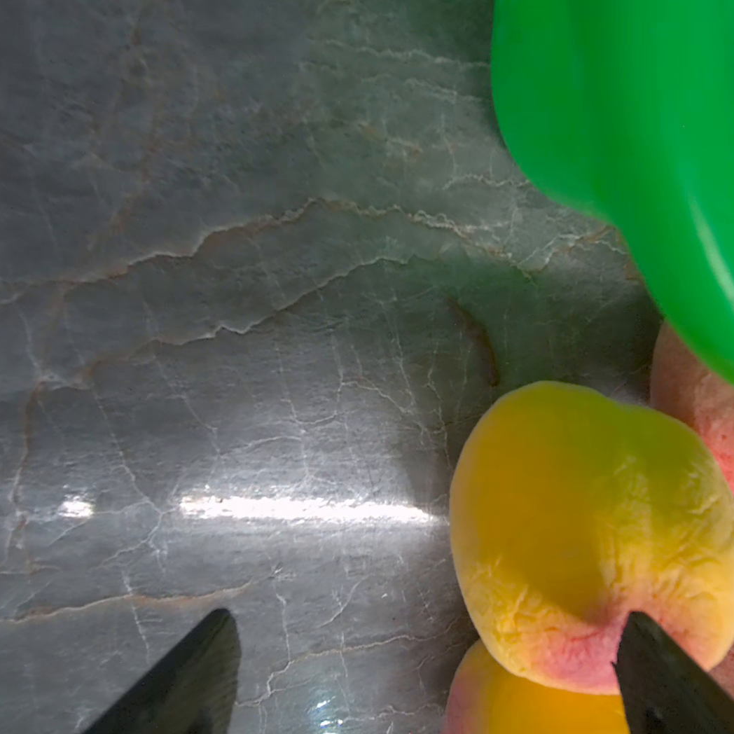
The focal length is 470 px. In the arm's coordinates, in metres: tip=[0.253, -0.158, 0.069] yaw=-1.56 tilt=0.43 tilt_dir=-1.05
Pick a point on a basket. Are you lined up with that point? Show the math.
Basket: pixel (721, 97)
Where the gripper would land: (349, 492)
Gap right in the picture ≈ 0.018 m
Gap up in the picture ≈ 0.086 m
Picture right, in the arm's axes = (cos(yaw), sin(yaw)) = (cos(-1.56), sin(-1.56)) = (0.011, -1.000)
Picture up, in the arm's axes = (-sin(yaw), cos(yaw)) = (1.000, 0.011)
Move = gap right · picture right + gap up · picture up = 0.018 · (0.011, -1.000) + 0.086 · (1.000, 0.011) = (0.086, -0.017) m
Target = tip + move = (0.253, -0.158) + (0.086, -0.017) = (0.339, -0.175) m
Length of the move = √(0.086² + (-0.017)²) = 0.088 m
Lined up (within 0.02 m)? 0.088 ≥ 0.02, so no
